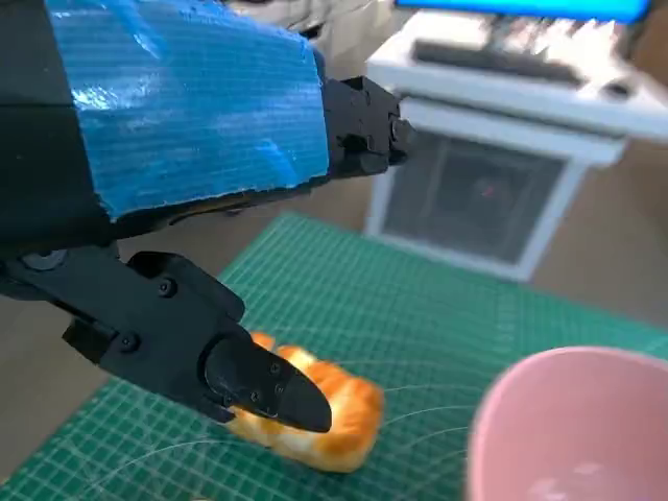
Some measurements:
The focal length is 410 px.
Camera distance of pixel (126, 415)?
About 26.5 centimetres
Report the depth value at pixel (594, 421).
About 24.2 centimetres
Given pixel (93, 280) and pixel (405, 214), return the one farther from the camera.
Pixel (405, 214)
How long would a straight line from pixel (355, 412) to pixel (104, 443) be?
About 15.6 centimetres
Can you measure pixel (126, 415) to pixel (93, 280)?
About 24.0 centimetres
farther from camera: pixel (475, 408) than pixel (355, 412)?
Yes
the depth at pixel (104, 443)?
About 25.0 centimetres
What's the straight distance from pixel (475, 408) over to pixel (594, 421)?
About 7.9 centimetres
